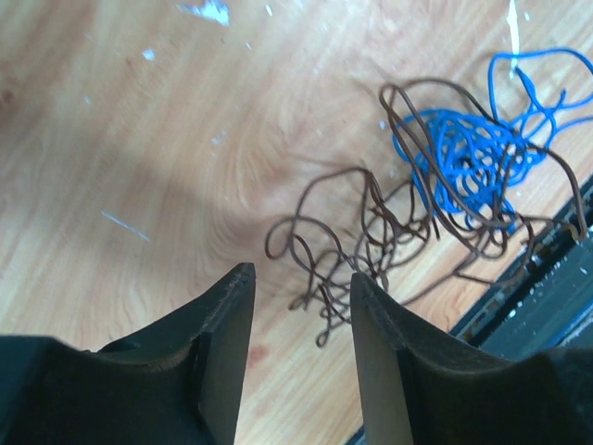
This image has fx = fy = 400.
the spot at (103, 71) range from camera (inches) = 5.7
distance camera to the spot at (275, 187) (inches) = 7.3
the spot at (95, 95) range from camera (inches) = 5.9
